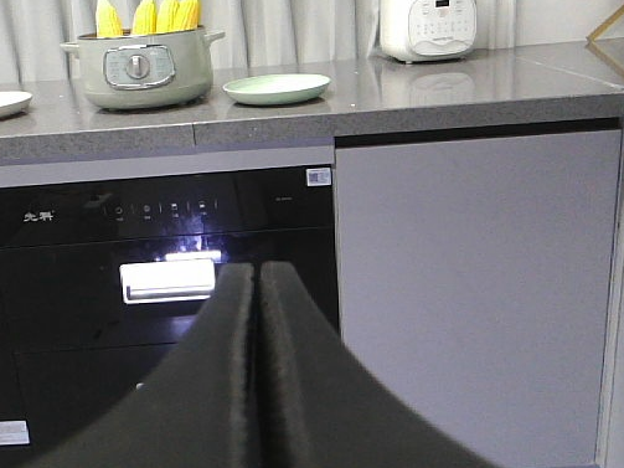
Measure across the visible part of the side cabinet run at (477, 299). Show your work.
Actual size ≈ 45.4 cm
Edge pixels: (341, 299), (607, 299)
Apparent size = 607 - 341 = 266 px
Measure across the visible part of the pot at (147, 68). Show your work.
Actual size ≈ 25.0 cm
Edge pixels: (80, 73), (210, 64)
Apparent size = √((210 - 80)² + (73 - 64)²) = 130 px
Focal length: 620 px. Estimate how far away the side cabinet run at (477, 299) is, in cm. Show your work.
Depth = focal length × actual size / apparent size = 620 × 45.4 / 266 = 105.8 cm
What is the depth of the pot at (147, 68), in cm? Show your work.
Depth = focal length × actual size / apparent size = 620 × 25.0 / 130 = 119.2 cm
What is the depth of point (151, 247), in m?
1.095
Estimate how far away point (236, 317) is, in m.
0.095
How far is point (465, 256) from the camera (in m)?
1.057
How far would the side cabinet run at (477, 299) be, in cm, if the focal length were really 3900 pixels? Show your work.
Depth = focal length × actual size / apparent size = 3900 × 45.4 / 266 = 665.6 cm
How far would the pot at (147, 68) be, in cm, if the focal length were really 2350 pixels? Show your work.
Depth = focal length × actual size / apparent size = 2350 × 25.0 / 130 = 451.9 cm
